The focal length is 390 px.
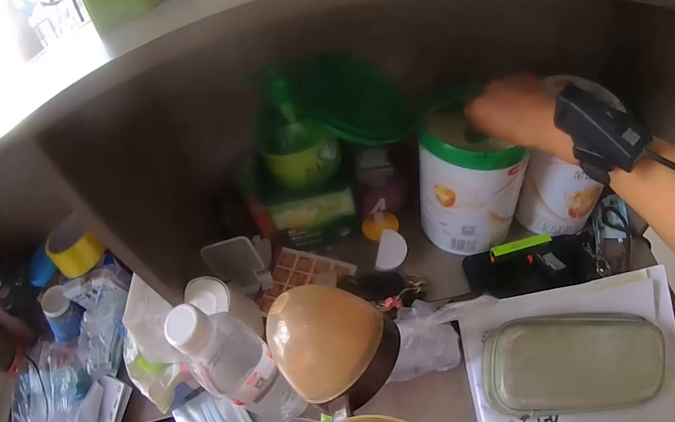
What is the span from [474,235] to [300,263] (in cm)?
22.9

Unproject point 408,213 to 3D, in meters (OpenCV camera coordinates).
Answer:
(0.094, 0.002, 0.513)

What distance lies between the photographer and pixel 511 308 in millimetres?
386

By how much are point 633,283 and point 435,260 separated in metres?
0.260

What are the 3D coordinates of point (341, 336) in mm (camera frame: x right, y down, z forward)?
(1, 75, 226)

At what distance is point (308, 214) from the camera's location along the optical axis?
18.97 inches

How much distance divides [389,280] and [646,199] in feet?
1.047

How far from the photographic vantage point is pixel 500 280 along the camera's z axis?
0.431m

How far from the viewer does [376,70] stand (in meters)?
0.457

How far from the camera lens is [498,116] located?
33.1 centimetres

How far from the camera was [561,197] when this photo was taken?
41.3cm

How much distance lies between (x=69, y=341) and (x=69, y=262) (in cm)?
12.7

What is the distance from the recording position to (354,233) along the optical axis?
0.521 m

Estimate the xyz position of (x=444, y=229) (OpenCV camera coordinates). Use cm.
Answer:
(13.0, 2.1, 46.1)

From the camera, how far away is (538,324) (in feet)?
1.110

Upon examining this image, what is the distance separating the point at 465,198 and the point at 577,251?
18.1 cm

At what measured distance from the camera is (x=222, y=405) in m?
0.410
